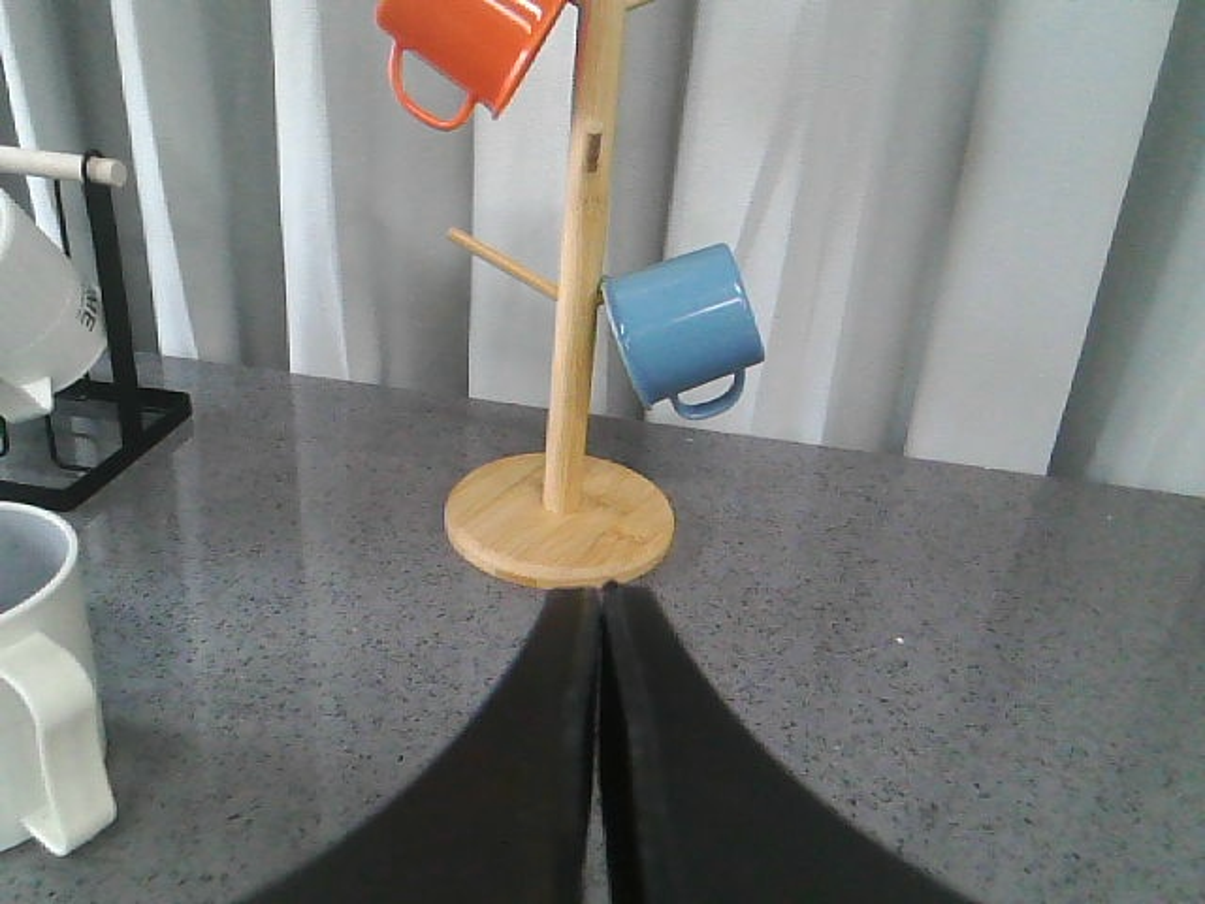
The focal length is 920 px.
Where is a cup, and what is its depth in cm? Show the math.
Position in the image: (57, 799)
Endpoints: (57, 516), (57, 854)
Span in the image = 854 - 516 = 338 px
Actual span ≈ 11.3 cm
Distance = focal length · actual span / span in the image = 920 · 11.3 / 338 = 30.8 cm
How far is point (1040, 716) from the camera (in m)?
0.427
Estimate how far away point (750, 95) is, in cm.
55.8
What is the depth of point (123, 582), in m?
0.459
